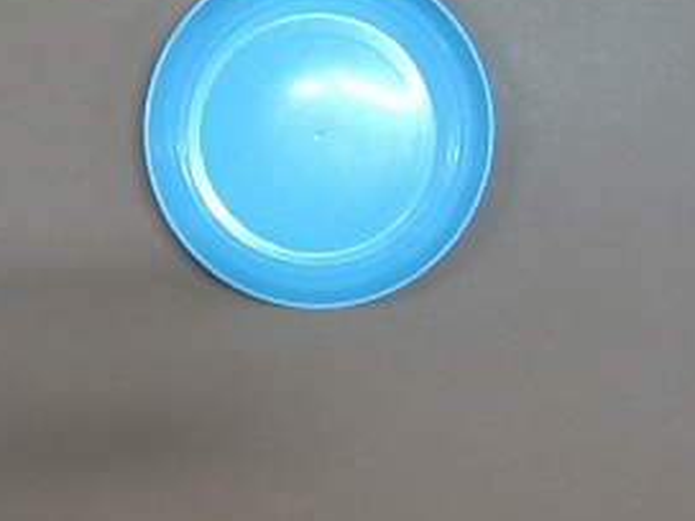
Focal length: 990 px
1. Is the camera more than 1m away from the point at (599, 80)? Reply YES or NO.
NO
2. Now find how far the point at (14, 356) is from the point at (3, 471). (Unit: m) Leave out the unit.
0.076
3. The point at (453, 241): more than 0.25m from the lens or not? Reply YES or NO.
YES
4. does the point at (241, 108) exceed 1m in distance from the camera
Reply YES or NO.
NO
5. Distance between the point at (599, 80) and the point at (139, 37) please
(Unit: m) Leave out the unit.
0.267
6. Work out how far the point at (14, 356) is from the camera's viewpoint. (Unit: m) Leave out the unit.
0.596
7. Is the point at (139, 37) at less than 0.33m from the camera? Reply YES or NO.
NO
